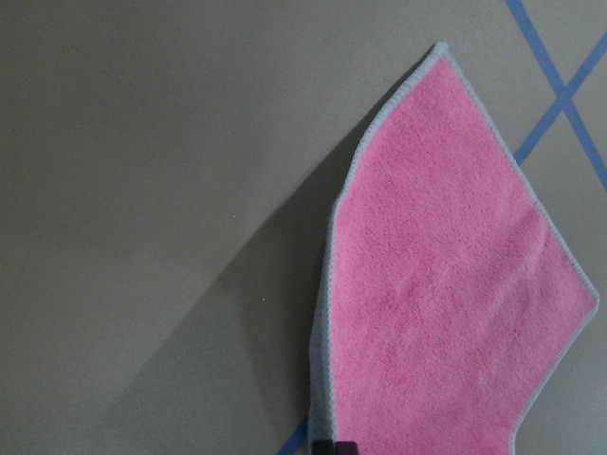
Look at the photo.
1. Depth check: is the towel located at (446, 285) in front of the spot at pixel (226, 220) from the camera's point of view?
No
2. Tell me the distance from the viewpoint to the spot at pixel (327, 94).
Approximately 22.6 cm
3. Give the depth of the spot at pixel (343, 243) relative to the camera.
Approximately 23.6 cm
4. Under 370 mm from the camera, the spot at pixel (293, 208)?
Yes
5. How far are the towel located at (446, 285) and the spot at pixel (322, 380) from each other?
Approximately 10.0 cm
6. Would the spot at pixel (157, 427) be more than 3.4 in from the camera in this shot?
Yes
